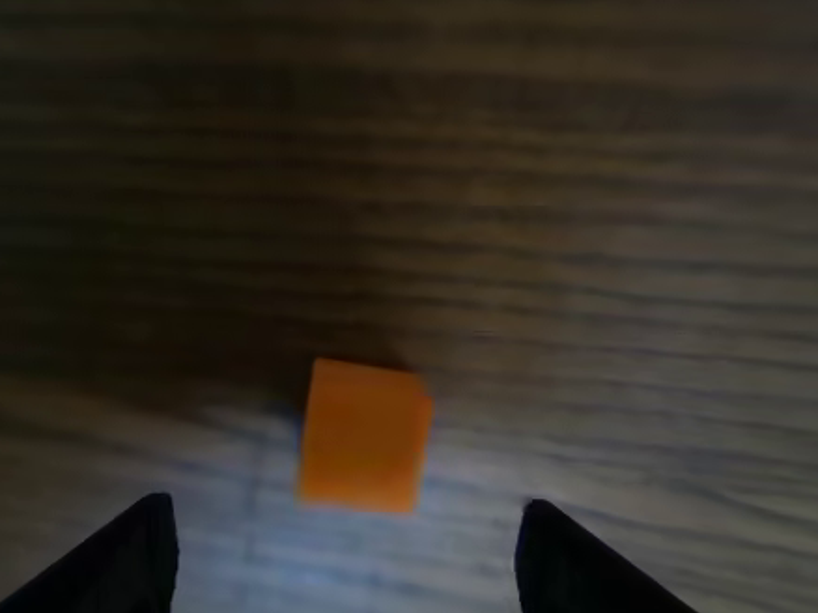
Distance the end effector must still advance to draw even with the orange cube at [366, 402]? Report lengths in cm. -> 3.8
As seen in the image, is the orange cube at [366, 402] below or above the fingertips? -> above
